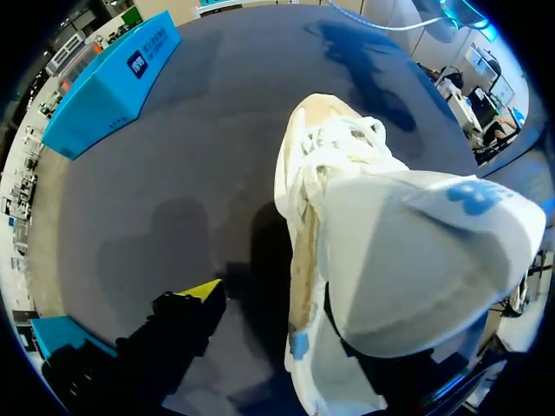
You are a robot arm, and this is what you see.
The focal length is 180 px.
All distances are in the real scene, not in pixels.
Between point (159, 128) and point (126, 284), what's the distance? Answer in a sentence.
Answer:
I'd say 230 millimeters.
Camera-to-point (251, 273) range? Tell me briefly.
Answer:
170 millimeters from the camera.
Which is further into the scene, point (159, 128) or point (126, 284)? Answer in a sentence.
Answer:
Point (159, 128) is further away.
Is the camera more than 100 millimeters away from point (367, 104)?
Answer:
Yes.
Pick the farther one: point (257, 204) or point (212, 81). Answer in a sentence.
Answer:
Point (212, 81) lies farther out.
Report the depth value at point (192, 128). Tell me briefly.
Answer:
Around 211 millimeters.
